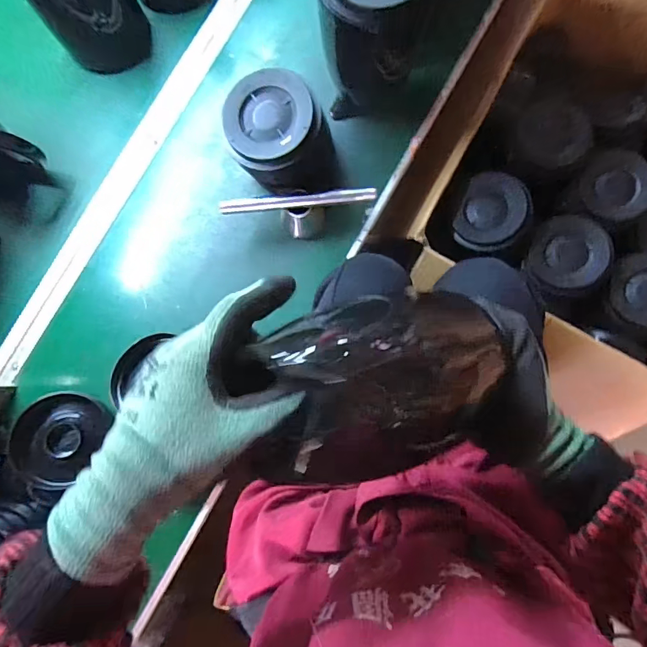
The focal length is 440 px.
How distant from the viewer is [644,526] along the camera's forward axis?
0.960ft

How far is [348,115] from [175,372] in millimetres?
532

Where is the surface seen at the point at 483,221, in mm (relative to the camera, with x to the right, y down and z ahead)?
(245, -156, 667)

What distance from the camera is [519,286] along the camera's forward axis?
52.8cm

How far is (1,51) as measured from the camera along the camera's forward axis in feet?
2.105

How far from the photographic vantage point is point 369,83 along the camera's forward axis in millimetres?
623

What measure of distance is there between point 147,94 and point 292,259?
1.181ft

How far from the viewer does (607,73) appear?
2.552 feet

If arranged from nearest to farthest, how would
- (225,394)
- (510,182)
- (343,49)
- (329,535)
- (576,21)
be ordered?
(225,394), (329,535), (343,49), (510,182), (576,21)

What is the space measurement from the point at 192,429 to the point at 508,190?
23.91 inches

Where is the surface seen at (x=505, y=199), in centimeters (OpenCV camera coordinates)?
(27.4, -18.7, 65.7)

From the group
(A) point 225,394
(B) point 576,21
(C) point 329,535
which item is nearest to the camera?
(A) point 225,394

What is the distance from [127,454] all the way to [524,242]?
2.027 ft

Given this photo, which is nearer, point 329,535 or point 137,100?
point 329,535

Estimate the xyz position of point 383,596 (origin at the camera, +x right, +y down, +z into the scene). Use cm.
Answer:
(3.8, 17.3, 27.6)

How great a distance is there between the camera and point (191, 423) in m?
0.228

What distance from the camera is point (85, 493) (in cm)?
22.6

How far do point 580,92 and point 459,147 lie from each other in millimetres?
350

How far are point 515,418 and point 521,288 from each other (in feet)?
0.823

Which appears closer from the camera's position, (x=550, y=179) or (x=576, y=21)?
(x=550, y=179)

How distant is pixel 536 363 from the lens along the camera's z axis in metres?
0.325

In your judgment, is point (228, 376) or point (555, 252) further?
point (555, 252)
